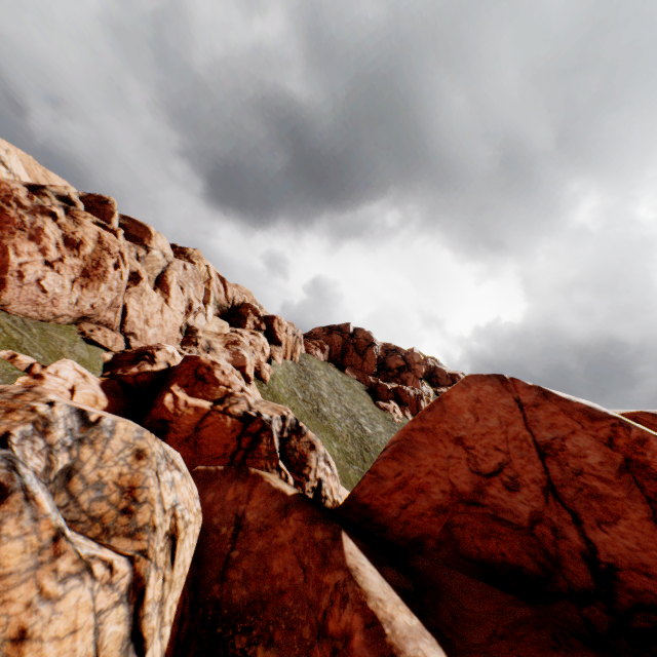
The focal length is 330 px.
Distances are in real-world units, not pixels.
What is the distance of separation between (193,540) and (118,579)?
3.71 metres

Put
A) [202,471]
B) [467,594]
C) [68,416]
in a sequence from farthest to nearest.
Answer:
1. [202,471]
2. [467,594]
3. [68,416]

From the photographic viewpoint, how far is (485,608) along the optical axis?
10.4m

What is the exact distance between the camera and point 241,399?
17.3 meters

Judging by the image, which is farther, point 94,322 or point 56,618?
point 94,322

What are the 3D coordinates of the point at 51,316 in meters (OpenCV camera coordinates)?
(-13.31, -0.57, 15.80)

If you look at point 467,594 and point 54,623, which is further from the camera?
point 467,594

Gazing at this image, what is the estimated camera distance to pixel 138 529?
7453mm

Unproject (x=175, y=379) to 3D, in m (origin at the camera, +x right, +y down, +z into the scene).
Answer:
(-8.07, 2.67, 17.28)

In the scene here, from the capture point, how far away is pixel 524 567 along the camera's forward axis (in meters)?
13.6

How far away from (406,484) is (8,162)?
3264 inches

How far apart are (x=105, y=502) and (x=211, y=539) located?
511 centimetres

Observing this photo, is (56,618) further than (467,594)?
No

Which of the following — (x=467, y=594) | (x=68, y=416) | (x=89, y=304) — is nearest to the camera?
(x=68, y=416)

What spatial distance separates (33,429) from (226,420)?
957 centimetres

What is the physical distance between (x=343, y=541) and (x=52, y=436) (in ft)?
27.8

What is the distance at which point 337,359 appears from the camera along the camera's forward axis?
6750 centimetres

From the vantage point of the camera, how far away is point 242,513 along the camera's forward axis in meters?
11.8

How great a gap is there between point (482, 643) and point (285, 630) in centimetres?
535

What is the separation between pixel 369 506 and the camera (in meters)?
15.7

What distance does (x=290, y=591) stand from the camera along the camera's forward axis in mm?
9820

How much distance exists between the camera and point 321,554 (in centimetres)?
1039

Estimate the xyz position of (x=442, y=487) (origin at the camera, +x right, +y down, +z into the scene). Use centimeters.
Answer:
(563, 781, 1617)
